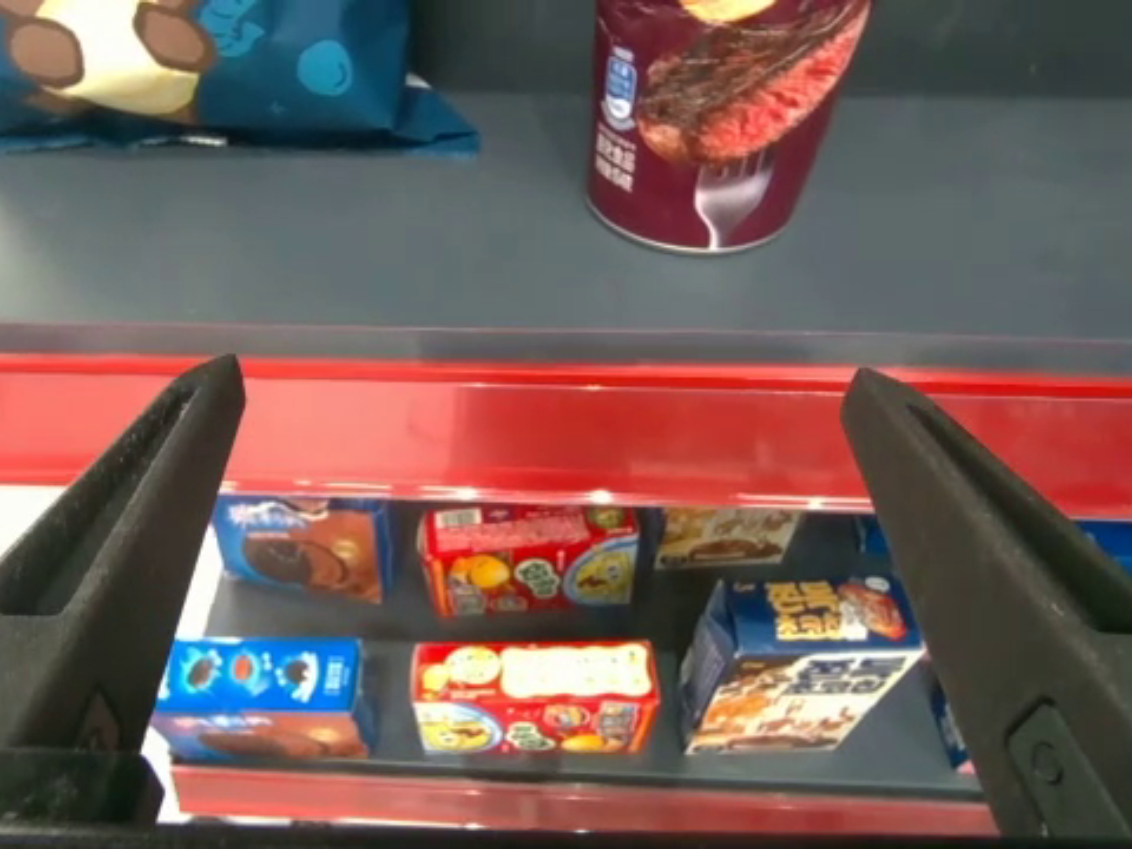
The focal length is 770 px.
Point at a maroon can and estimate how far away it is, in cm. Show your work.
Pixel: (720, 69)
Endpoints: (599, 117), (827, 129)
Span in pixels = sqrt((827 - 599)**2 + (129 - 117)**2) = 228 px
True span ~ 6.2 cm
Distance = focal length * true span / span in pixels = 770 * 6.2 / 228 = 20.9 cm
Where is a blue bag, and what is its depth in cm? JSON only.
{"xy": [64, 71], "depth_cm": 23.7}
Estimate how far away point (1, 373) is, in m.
0.218
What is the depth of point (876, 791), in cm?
48.5
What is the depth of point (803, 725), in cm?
46.5
